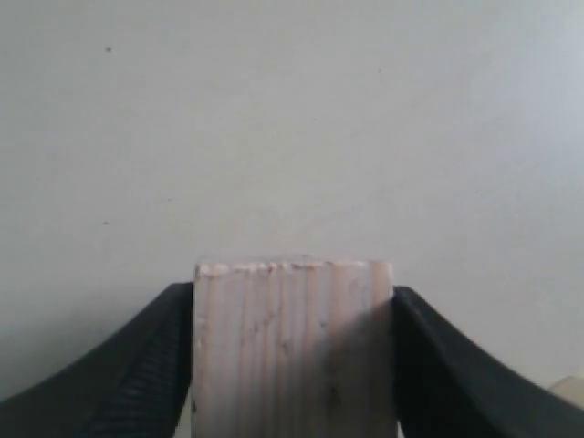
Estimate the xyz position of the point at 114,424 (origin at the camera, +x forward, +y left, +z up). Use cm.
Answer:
(6.7, 2.6, -3.3)

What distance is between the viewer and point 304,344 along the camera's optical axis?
0.101 meters

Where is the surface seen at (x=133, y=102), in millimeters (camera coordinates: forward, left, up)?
(182, 63, 39)

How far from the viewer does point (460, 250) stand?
20.2 centimetres

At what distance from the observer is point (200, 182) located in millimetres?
184

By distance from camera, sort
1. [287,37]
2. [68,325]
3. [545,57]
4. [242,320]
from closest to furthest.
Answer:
[242,320], [68,325], [287,37], [545,57]

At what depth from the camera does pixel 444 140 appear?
204 mm

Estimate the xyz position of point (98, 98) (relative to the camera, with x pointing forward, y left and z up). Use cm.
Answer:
(17.9, 7.6, 4.0)

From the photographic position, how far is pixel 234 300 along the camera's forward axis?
0.101 meters

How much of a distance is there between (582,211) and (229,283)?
0.622ft

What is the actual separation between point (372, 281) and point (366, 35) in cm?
13.3

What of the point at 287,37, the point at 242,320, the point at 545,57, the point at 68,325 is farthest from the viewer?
the point at 545,57

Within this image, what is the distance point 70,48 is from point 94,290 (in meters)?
0.095

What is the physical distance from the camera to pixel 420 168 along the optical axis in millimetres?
202

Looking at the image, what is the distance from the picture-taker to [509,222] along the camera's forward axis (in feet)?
0.680

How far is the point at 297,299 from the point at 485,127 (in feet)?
0.489

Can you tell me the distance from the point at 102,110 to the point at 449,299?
166mm

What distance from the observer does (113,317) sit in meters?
0.176

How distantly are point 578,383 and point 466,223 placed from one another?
9.1 centimetres

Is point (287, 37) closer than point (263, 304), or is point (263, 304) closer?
point (263, 304)

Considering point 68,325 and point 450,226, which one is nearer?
point 68,325

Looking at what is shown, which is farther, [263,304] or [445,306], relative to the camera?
[445,306]

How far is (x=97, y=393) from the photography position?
0.224ft
